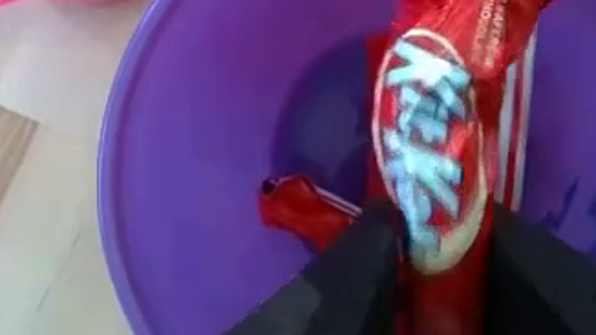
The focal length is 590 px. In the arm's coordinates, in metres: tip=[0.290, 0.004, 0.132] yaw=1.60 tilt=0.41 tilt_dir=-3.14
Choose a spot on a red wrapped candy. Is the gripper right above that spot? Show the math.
Red wrapped candy: pixel (441, 125)
Spot straight below the gripper: (436, 224)
Error right in the picture ≈ -0.002 m
Error up in the picture ≈ 0.017 m
Picture right, in the arm's axes = (cos(yaw), sin(yaw)) = (cos(1.60), sin(1.60)) = (-0.029, 1.000)
Picture up, in the arm's axes = (-sin(yaw), cos(yaw)) = (-1.000, -0.029)
Move = error right × picture right + error up × picture up = -0.002 × (-0.029, 1.000) + 0.017 × (-1.000, -0.029) = (-0.017, -0.002) m
Target = tip + move = (0.290, 0.004) + (-0.017, -0.002) = (0.273, 0.002) m
Distance to move = √((-0.017)² + (-0.002)²) = 0.017 m
Lined up (within 0.02 m)? 0.017 < 0.02, so yes
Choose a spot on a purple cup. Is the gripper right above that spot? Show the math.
Purple cup: pixel (167, 61)
Spot straight below the gripper: (436, 224)
Error right in the picture ≈ -0.060 m
Error up in the picture ≈ 0.035 m
Picture right, in the arm's axes = (cos(yaw), sin(yaw)) = (cos(1.60), sin(1.60)) = (-0.029, 1.000)
Picture up, in the arm's axes = (-sin(yaw), cos(yaw)) = (-1.000, -0.029)
Move = error right × picture right + error up × picture up = -0.060 × (-0.029, 1.000) + 0.035 × (-1.000, -0.029) = (-0.033, -0.061) m
Target = tip + move = (0.290, 0.004) + (-0.033, -0.061) = (0.257, -0.057) m
Distance to move = √((-0.033)² + (-0.061)²) = 0.069 m
Lined up (within 0.02 m)? 0.069 ≥ 0.02, so no
